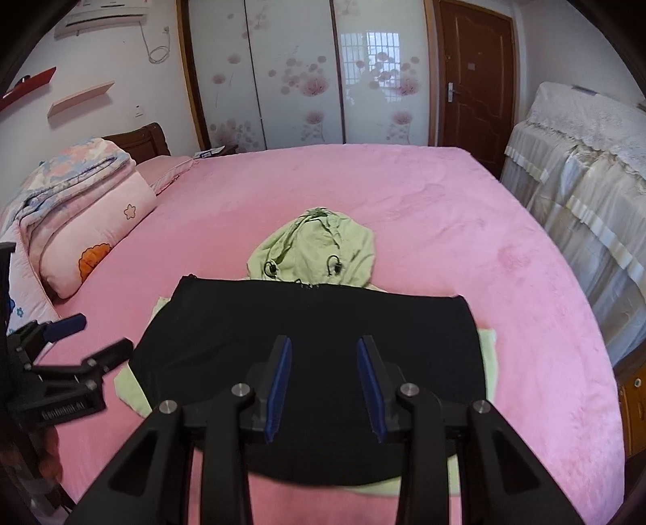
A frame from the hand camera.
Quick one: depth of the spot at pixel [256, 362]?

The camera is 329 millimeters from the spot at pixel [256, 362].

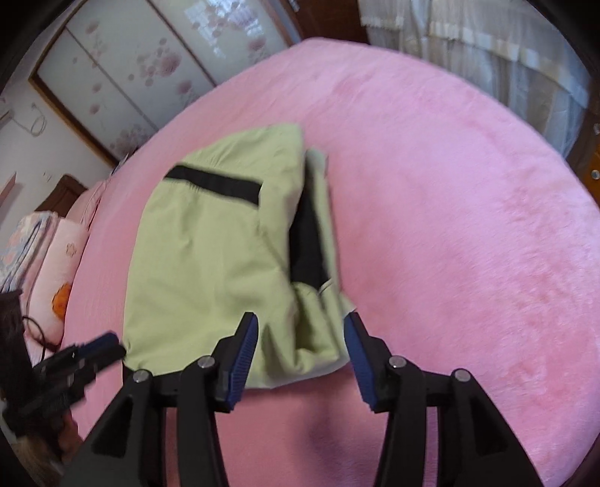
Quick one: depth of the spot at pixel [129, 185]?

The camera is 766 millimeters from the spot at pixel [129, 185].

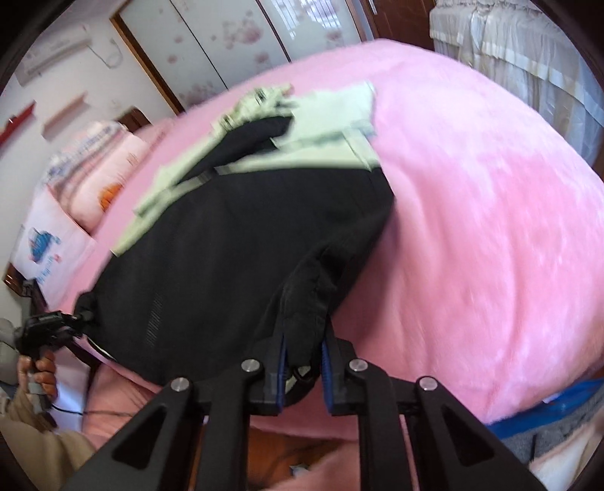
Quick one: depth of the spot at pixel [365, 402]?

The camera is 61 millimeters from the spot at pixel [365, 402].

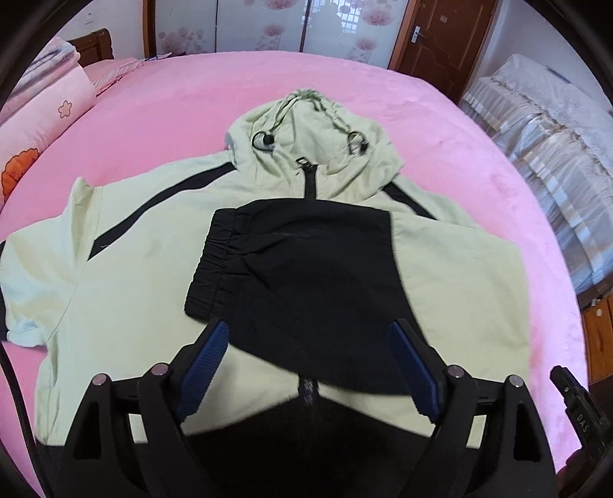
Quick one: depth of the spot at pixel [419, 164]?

The camera is 347 millimeters from the spot at pixel [419, 164].

